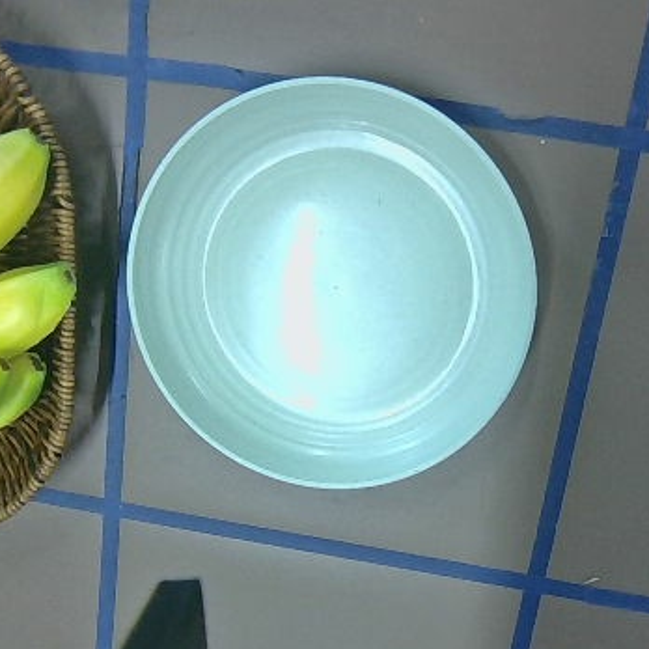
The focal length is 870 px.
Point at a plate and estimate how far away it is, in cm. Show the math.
Position in the image: (332, 278)
Opposite edges: (331, 79), (331, 487)
Span in the image = 487 - 79 = 408 px
True span ~ 19.6 cm
Distance from the camera = focal length * true span / span in the image = 870 * 19.6 / 408 = 41.8 cm
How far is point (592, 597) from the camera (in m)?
0.476
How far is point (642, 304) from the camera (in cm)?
42.7
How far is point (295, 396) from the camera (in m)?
0.449
